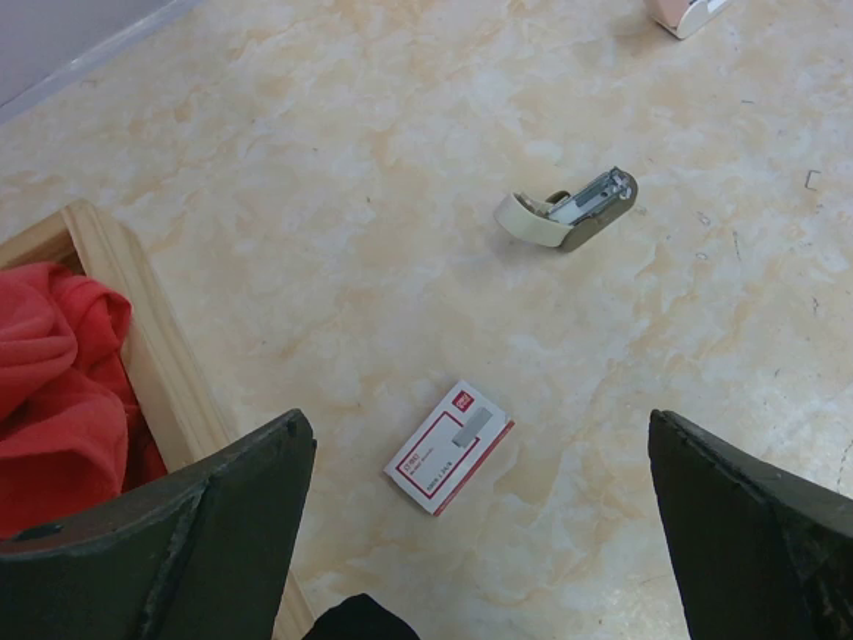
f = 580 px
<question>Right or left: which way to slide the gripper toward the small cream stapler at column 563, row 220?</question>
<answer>Pretty sure it's right.</answer>
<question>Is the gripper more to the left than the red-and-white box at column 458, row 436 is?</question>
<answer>no</answer>
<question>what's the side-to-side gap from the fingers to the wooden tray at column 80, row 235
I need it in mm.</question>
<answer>That's 244 millimetres to the left.</answer>
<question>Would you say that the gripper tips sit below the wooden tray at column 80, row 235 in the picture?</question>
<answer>Yes.</answer>
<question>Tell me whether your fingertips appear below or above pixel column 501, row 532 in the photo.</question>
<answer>In the photo, the fingertips are above pixel column 501, row 532.</answer>
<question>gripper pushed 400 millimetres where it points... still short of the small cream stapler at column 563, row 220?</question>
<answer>no</answer>
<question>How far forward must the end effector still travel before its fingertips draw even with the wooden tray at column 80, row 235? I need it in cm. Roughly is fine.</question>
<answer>Approximately 19 centimetres.</answer>
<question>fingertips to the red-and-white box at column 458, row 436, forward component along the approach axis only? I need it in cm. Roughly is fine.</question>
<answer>9 centimetres.</answer>
